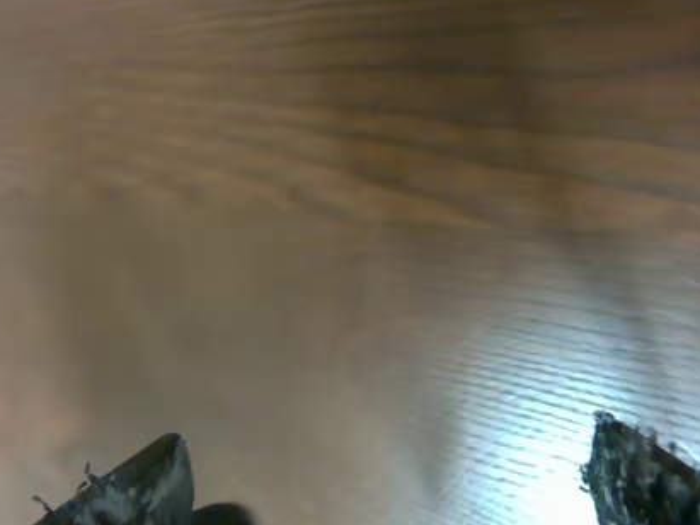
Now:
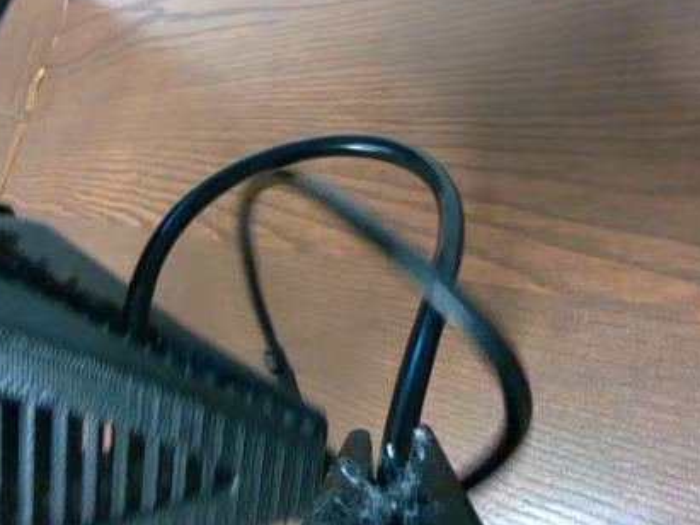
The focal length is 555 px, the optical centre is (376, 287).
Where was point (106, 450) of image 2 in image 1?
moved
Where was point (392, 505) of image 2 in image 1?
on the gripper
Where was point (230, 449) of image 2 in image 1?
moved
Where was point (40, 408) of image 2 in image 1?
moved
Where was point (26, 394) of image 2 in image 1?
moved
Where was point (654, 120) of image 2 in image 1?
out of view
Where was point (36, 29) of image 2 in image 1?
out of view
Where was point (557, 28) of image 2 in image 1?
out of view
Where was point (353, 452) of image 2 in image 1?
on the gripper
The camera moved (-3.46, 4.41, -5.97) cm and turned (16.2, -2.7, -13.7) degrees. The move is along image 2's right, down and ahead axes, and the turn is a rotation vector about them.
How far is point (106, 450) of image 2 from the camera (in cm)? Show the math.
In image 1: it moved, so can't triangulate
Estimated depth ~ 8.5 cm
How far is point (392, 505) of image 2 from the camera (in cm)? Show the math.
In image 1: it moves with the camera, so can't triangulate
Estimated depth ~ 7.0 cm
